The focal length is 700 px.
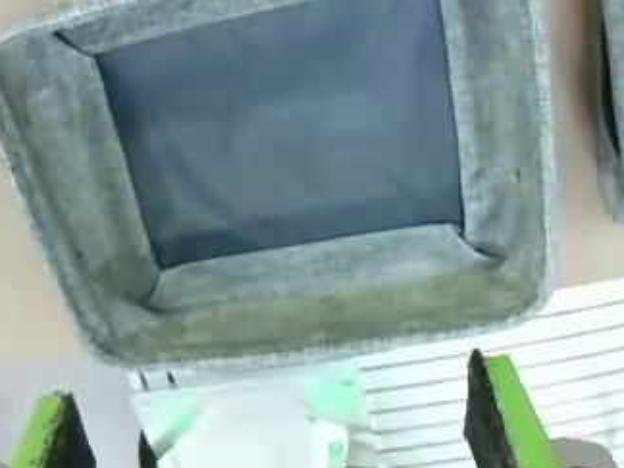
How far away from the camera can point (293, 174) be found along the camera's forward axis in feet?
1.442

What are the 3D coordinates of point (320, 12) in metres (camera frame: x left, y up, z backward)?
(-0.006, 0.126, -0.387)

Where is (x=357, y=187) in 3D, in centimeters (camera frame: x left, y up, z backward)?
(-2.9, 2.9, -44.2)

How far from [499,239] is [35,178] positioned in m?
0.289

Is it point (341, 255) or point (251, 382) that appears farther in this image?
point (251, 382)

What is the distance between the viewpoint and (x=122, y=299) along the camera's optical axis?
452mm

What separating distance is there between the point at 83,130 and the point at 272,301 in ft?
0.541

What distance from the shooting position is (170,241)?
1.522ft

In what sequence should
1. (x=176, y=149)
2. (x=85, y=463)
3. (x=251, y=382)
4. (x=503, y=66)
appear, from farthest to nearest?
(x=251, y=382), (x=176, y=149), (x=503, y=66), (x=85, y=463)

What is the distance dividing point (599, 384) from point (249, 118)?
502mm

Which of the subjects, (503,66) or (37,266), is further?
(37,266)

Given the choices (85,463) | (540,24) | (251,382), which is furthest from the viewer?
(251,382)

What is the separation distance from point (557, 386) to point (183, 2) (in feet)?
1.782

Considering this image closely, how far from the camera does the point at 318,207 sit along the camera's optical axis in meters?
0.450

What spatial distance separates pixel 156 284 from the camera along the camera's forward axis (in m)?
0.470

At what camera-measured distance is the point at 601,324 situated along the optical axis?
66.0 cm

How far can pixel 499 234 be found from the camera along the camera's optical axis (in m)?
0.439

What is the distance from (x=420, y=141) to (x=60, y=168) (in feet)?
0.727

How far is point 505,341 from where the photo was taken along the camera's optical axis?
2.179 ft

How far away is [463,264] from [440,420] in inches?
12.15

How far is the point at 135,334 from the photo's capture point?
44.8cm

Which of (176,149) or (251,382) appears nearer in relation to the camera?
(176,149)

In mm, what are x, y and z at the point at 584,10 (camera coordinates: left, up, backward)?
(-166, 132, -385)
